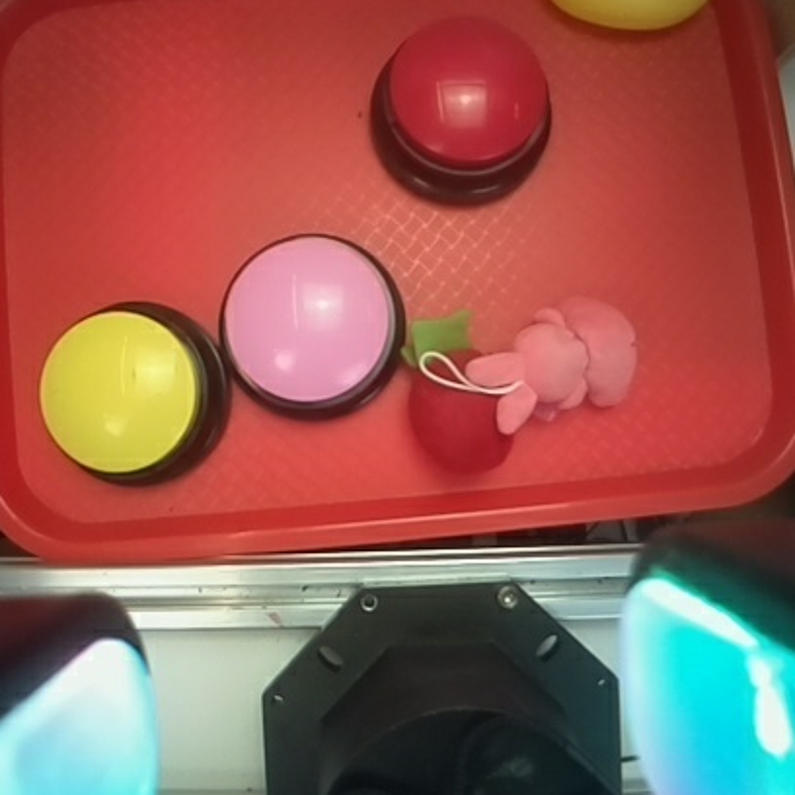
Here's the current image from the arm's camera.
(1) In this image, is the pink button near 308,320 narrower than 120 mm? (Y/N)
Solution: Y
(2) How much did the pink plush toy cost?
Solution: I can't tell its price from the photo.
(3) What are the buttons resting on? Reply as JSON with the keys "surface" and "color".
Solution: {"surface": "tray", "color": "red"}
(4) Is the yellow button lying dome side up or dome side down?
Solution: The yellow button is lying dome side up.
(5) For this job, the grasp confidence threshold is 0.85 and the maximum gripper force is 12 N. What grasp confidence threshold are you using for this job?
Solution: It's 0.85.
